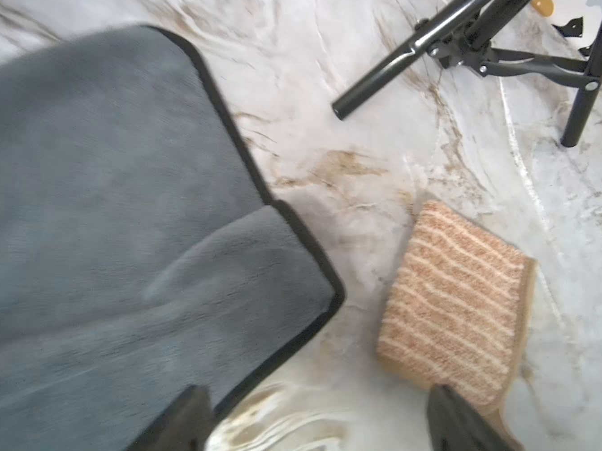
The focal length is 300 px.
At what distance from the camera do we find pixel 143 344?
0.189 metres

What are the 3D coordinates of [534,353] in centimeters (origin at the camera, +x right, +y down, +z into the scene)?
(21.0, 10.8, 25.6)

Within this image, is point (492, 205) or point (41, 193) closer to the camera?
point (41, 193)

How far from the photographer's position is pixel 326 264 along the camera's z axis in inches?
8.86

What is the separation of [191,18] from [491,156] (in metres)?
0.290

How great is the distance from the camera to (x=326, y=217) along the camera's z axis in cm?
23.4

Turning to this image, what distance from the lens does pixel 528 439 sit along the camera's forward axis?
23.8 centimetres

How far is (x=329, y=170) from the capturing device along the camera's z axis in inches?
9.53

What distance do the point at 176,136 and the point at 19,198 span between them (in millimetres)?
95

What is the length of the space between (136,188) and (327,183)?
134 millimetres

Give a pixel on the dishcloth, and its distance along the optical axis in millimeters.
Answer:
(59, 216), 192 millimeters

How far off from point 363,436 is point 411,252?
5.03 inches

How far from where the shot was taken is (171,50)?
0.755 ft

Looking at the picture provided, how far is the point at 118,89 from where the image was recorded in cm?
21.5

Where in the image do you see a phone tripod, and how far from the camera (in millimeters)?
(502, 56), 281 millimeters

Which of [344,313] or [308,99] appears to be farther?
[308,99]

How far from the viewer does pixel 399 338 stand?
20.7 cm

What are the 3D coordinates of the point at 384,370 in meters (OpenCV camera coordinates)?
(0.063, 0.102, 0.222)

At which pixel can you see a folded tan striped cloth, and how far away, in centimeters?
(452, 295), 22.8 centimeters

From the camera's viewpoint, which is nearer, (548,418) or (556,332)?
(548,418)
